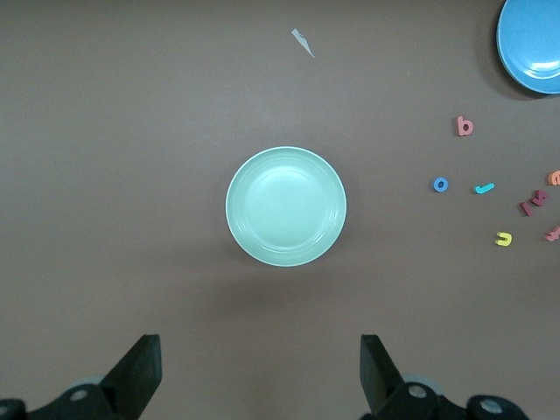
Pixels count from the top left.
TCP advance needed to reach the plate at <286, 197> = 42cm
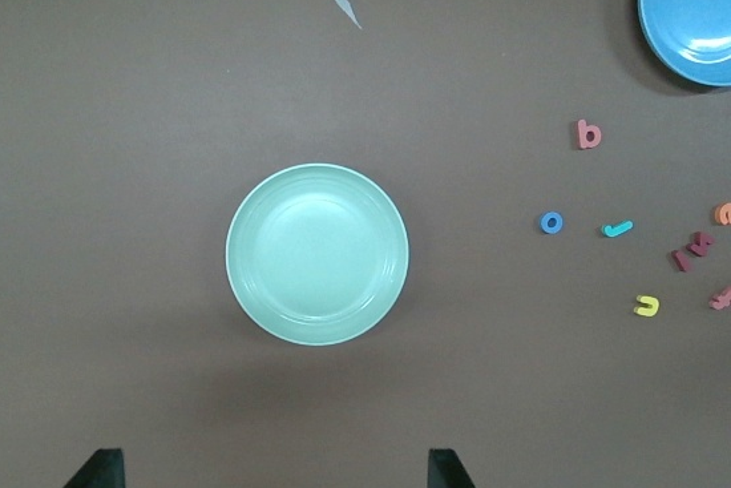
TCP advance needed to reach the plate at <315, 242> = 42cm
